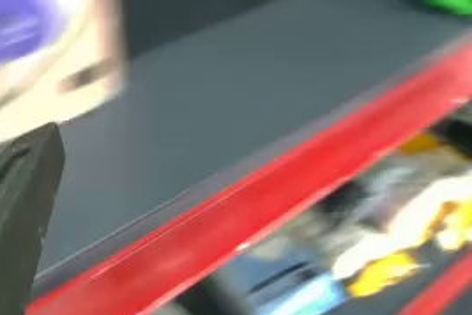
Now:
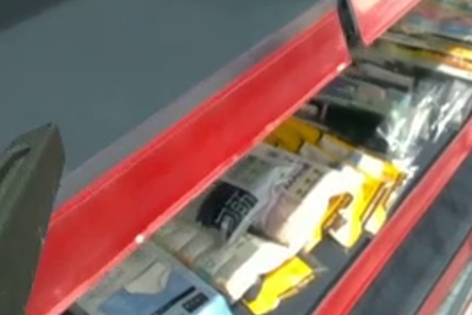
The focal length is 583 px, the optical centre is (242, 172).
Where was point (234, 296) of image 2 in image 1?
[340, 275]
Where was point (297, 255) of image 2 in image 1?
[404, 250]
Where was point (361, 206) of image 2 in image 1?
[469, 216]
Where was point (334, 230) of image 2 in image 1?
[437, 233]
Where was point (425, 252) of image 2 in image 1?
out of view
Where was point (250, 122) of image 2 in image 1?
[403, 123]
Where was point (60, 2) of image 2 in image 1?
[257, 7]
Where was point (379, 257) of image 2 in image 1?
out of view
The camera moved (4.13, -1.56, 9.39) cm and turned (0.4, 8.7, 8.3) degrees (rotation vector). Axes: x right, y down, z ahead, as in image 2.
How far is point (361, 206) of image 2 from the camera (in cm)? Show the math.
In image 1: (469, 216)
Lens distortion: small
Without the rotation = (469, 216) rotated by (-0.4, -8.7, -8.3) degrees = (376, 192)
Parallax in x = 376 - 361 = 15 px
Pixels from centre = 376 - 242 = 134 px
Depth = (focal length × move right - pixels from centre × move ahead) / parallax = (583 × 4.13 - 134 × 9.39) / 15 = (2407.79 - 1258.26) / 15 = 1149.53 / 15 = 76.6 cm
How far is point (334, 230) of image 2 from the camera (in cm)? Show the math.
In image 1: (437, 233)
Lens distortion: small
Without the rotation = (437, 233) rotated by (-0.4, -8.7, -8.3) degrees = (350, 213)
Parallax in y = 213 - 230 = -17 px
Pixels from centre = 213 - 172 = 41 px
Depth = (focal length × move down - pixels from centre × move ahead) / parallax = (583 × (-1.56) - 41 × 9.39) / (-17) = (-909.48 - 384.99) / (-17) = -1294.47 / (-17) = 76.1 cm
